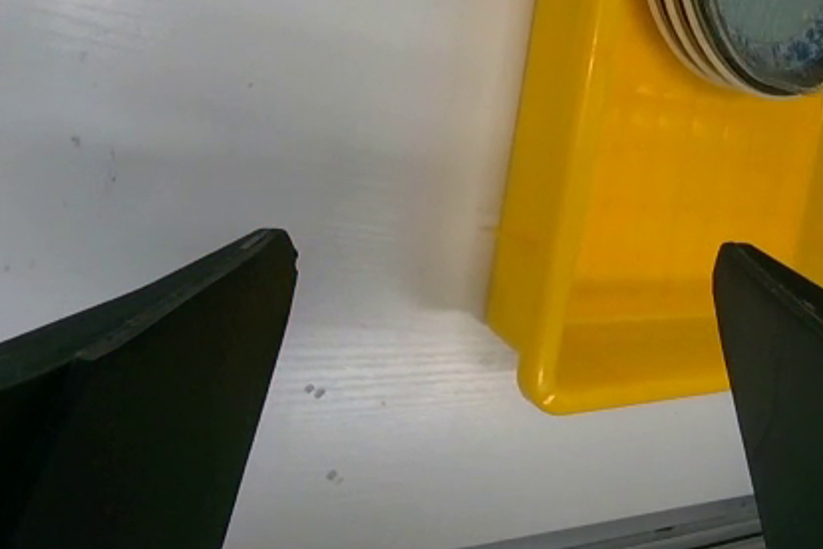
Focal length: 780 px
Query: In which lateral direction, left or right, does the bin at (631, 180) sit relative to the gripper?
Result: right
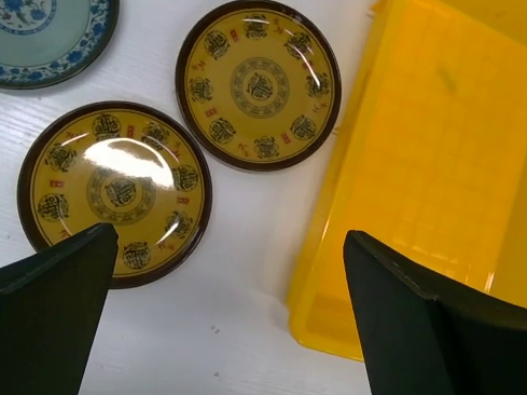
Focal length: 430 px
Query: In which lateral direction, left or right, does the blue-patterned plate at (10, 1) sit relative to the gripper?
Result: left
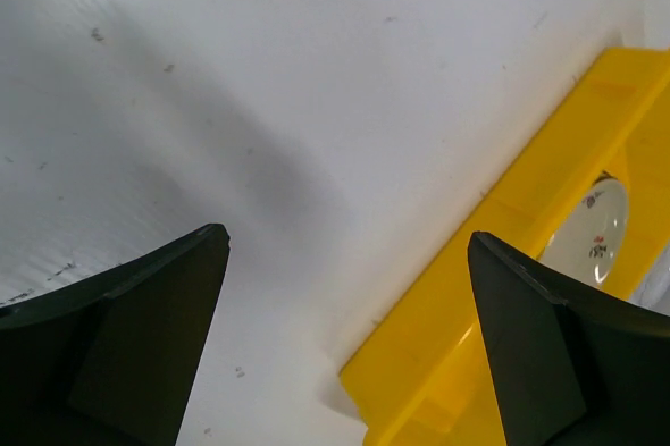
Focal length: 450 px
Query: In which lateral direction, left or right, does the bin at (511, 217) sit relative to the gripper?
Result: right
